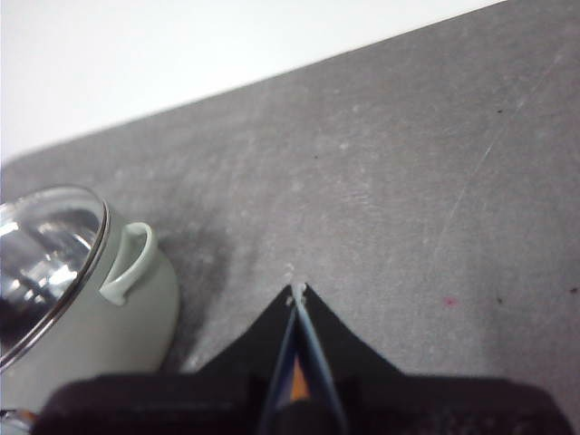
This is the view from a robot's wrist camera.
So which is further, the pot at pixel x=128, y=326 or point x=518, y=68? My answer is point x=518, y=68.
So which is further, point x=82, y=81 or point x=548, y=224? My answer is point x=82, y=81.
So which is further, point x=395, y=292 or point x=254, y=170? My answer is point x=254, y=170.
